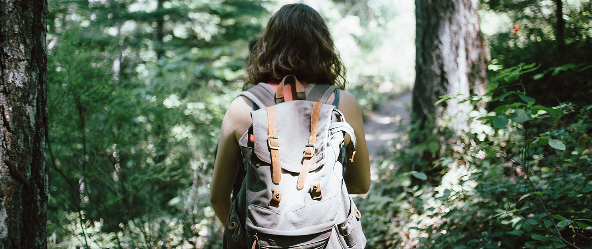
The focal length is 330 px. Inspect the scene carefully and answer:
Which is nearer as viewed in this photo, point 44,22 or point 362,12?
point 44,22

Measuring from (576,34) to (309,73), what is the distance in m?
2.79

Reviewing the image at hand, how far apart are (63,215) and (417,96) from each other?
351cm

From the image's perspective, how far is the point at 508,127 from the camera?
9.76 ft

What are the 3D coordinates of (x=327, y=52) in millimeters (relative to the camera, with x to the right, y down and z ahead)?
(158, -364, 1662)

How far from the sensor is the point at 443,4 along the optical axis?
130 inches

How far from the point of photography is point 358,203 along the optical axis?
13.5 ft

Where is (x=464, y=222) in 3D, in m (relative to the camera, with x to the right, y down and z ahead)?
(1.31, 0.76, 2.60)

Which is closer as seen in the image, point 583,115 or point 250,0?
point 583,115

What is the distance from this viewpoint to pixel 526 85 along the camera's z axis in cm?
316

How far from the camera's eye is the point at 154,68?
16.2ft

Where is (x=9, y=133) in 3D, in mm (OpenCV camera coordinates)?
(-1108, 34, 1236)

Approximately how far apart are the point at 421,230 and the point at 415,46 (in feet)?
6.50

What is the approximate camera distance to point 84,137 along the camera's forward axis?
2.64 meters

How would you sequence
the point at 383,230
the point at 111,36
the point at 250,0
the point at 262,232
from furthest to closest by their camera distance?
the point at 250,0, the point at 111,36, the point at 383,230, the point at 262,232

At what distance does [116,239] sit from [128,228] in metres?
0.13

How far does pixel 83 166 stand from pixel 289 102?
2.10 metres

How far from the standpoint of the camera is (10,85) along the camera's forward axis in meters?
1.23

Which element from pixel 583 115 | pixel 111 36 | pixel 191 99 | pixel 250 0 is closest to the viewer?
pixel 583 115

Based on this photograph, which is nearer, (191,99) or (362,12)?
(191,99)

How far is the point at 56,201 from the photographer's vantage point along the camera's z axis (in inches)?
117

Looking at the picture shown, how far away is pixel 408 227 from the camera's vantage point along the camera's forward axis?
2819 millimetres

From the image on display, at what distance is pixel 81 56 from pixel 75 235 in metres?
1.53
